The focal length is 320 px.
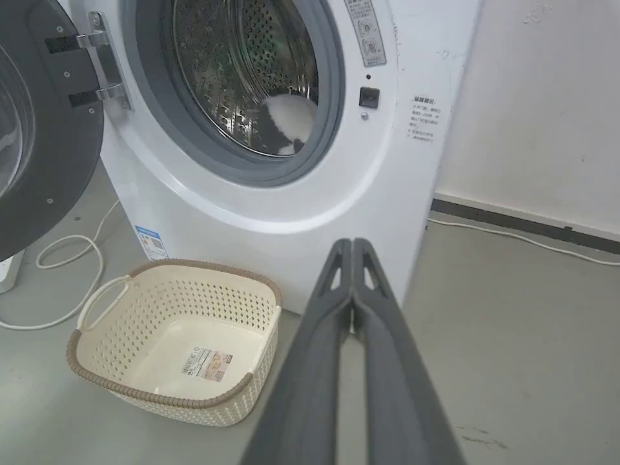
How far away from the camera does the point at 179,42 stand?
0.517 meters

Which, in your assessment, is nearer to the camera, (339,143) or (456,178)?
(339,143)

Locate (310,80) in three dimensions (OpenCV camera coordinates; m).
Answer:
(0.001, -0.364, 0.754)

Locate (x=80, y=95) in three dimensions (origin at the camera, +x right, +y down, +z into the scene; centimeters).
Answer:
(-33.8, -20.2, 48.6)

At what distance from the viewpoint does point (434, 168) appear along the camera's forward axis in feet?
1.153

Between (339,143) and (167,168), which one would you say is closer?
(339,143)

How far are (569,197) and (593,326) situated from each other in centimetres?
34.2

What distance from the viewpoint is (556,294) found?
71.1cm

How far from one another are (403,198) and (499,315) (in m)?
0.484

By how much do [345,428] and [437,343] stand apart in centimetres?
25.5

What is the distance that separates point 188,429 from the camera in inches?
21.27

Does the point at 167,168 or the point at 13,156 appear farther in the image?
the point at 167,168

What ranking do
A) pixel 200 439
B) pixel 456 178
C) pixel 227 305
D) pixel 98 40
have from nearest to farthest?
1. pixel 98 40
2. pixel 200 439
3. pixel 227 305
4. pixel 456 178

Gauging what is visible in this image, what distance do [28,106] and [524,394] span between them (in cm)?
91.2

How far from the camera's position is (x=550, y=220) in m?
0.819

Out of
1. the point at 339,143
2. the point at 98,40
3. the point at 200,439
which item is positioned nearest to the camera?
the point at 339,143

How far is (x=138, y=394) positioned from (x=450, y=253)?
2.463 feet

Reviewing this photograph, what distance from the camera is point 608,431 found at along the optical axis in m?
0.477

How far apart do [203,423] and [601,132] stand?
3.359 feet

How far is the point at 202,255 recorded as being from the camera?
0.685 m

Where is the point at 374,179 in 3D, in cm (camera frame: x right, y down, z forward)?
(8.2, -6.8, 39.5)

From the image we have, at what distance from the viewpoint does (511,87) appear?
2.280 feet

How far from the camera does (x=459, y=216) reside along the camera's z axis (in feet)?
3.108
